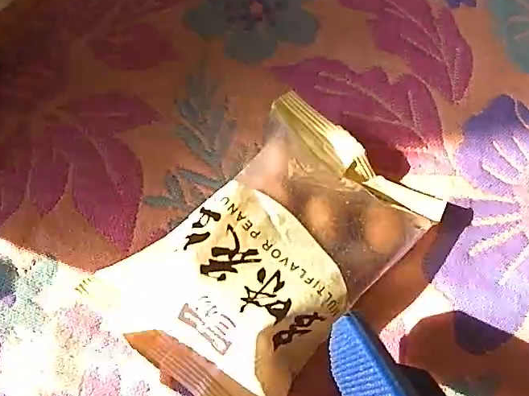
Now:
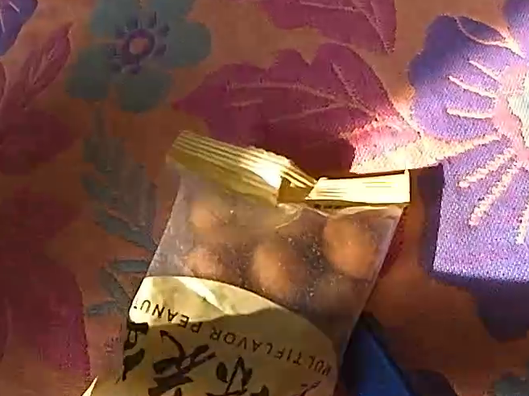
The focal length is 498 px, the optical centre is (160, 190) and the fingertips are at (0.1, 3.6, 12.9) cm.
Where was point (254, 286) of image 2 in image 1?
[306, 224]
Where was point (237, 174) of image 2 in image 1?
[321, 141]
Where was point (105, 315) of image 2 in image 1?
[159, 208]
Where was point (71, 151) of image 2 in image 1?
[170, 69]
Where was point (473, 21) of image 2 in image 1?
[528, 109]
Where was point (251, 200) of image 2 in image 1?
[323, 164]
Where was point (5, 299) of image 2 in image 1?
[70, 161]
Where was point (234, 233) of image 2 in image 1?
[303, 180]
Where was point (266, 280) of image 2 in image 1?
[317, 224]
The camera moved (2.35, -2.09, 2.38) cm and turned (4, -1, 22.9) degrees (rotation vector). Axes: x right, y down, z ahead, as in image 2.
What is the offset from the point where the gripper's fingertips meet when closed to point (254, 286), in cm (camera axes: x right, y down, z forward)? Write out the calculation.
In image 1: (306, 224)
Lens distortion: small
Without the rotation = (306, 224) rotated by (-4, 1, -22.9) degrees = (324, 197)
Shift in y = 197 − 286 = -89 px
Pixels from centre = 197 − 190 = 7 px
Depth = (focal length × move down − pixels from centre × move ahead) ÷ shift = (498 × (-2.09) − 7 × 2.38) ÷ (-89) = (-1040.82 − 16.66) ÷ (-89) = -1057.48 ÷ (-89) = 11.9 cm
Right of the camera = (x − centre x) × depth ÷ focal length = (254 − 160) × 11.9 ÷ 498 = 2.2 cm
Down from the camera = (y − centre y) × depth ÷ focal length = (286 − 190) × 11.9 ÷ 498 = 2.3 cm
From the fingertips = (right, down, depth) − fingertips = (2.2, 2.3, 11.9) − (0.1, 3.6, 12.9) = (2.1, -1.3, -1.0) cm
Is that point where the fingertips would close? maybe
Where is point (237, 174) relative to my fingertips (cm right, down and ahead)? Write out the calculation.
In image 1: (321, 141)
Lens distortion: small
Without the rotation = (321, 141) rotated by (-4, 1, -22.9) degrees = (304, 115)
Shift in x = 304 − 237 = 67 px
Pixels from centre = 304 − 160 = 144 px
Depth = (focal length × move right − pixels from centre × move ahead) ÷ shift = (498 × 2.35 − 144 × 2.38) ÷ 67 = (1170.3 − 342.72) ÷ 67 = 827.58 ÷ 67 = 12.4 cm
Right of the camera = (x − centre x) × depth ÷ focal length = (237 − 160) × 12.4 ÷ 498 = 1.9 cm
Down from the camera = (y − centre y) × depth ÷ focal length = (174 − 190) × 12.4 ÷ 498 = -0.4 cm
From the fingertips = (right, down, depth) − fingertips = (1.9, -0.4, 12.4) − (0.1, 3.6, 12.9) = (1.8, -4.0, -0.5) cm
Is that point where the fingertips would close? no
